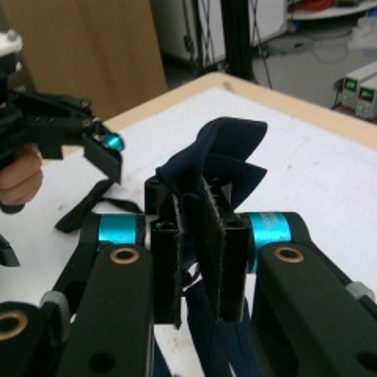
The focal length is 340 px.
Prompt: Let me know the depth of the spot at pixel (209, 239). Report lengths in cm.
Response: 9.2 centimetres

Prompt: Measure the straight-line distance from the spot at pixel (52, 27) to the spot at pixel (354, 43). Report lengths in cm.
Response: 188.7 centimetres

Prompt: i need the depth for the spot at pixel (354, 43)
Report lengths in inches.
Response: 92.0 inches

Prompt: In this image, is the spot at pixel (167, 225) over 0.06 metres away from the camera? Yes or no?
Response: yes

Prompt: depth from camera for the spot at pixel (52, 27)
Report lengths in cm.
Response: 161.5 centimetres

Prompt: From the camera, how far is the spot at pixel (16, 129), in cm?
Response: 22.7 centimetres

